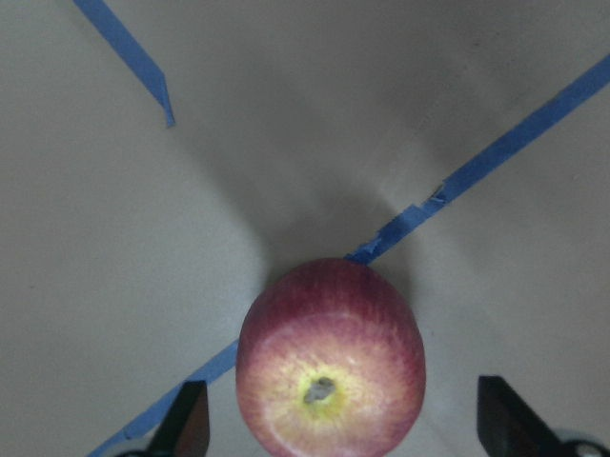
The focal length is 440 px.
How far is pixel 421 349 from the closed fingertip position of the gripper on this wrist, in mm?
34

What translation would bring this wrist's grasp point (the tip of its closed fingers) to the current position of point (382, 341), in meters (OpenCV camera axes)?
(0.014, -0.019, -0.009)

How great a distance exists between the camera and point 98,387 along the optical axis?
0.228 metres

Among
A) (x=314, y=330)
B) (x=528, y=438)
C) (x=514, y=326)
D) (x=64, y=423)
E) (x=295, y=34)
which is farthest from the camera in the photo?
(x=64, y=423)

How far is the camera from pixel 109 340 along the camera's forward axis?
22.1cm

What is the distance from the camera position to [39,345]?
0.734 feet

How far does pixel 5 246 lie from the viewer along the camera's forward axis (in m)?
0.212

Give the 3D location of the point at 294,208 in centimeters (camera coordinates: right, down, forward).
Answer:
(-0.5, -0.9, 20.0)

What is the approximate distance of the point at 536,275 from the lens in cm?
20.2

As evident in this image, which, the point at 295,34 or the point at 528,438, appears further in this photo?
the point at 295,34

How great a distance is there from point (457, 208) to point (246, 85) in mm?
107

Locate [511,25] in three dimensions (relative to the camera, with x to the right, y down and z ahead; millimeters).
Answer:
(83, -82, 179)

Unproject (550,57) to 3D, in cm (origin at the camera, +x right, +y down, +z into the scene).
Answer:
(9.9, -7.0, 18.0)

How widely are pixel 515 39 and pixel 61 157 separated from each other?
7.96 inches

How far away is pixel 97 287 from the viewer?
0.704 feet

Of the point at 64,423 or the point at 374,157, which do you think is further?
the point at 64,423

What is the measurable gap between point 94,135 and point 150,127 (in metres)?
0.026

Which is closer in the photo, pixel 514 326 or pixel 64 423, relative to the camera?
pixel 514 326

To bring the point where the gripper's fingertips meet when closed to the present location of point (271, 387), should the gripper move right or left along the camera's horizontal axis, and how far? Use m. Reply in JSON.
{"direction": "left", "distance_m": 0.024}

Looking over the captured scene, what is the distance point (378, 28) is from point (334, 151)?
5.3 cm

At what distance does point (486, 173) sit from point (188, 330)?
0.515 feet

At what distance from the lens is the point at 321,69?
0.186 meters

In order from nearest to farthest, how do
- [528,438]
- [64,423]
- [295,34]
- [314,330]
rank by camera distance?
[528,438] → [314,330] → [295,34] → [64,423]

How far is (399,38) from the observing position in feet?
0.596

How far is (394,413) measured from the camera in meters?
0.152

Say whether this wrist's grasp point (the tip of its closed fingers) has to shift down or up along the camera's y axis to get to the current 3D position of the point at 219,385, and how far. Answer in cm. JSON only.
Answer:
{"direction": "down", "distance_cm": 2.1}

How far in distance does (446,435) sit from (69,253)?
0.206 m
